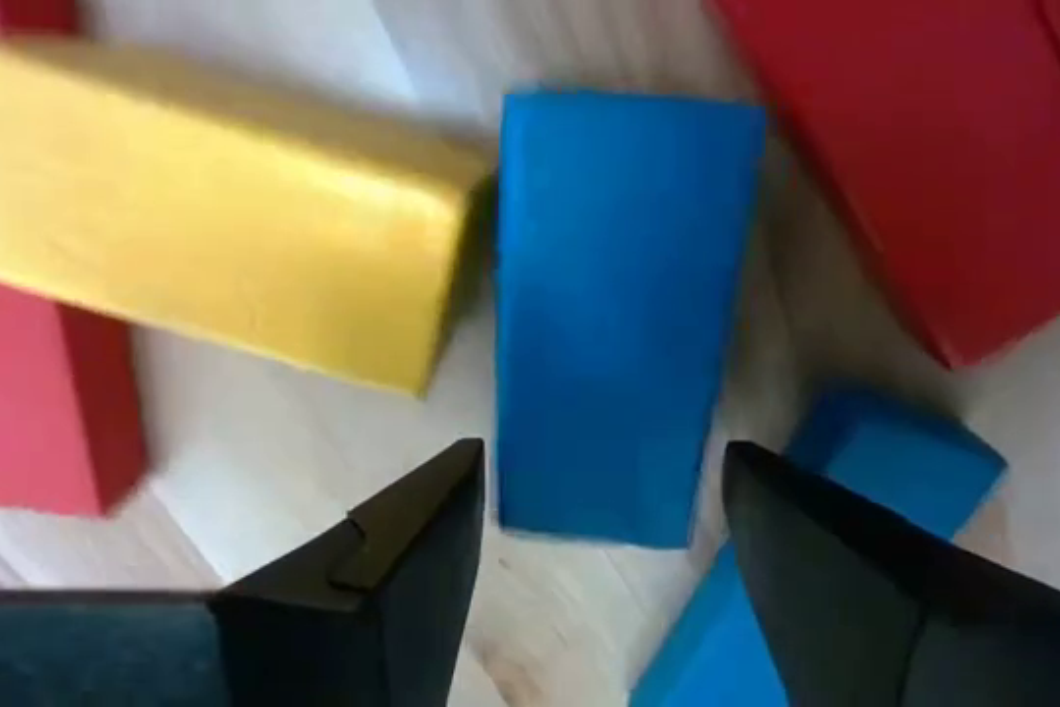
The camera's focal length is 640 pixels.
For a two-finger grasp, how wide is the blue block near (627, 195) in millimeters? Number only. 31
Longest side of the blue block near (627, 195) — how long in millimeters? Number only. 63
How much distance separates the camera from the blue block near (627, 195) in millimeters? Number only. 79
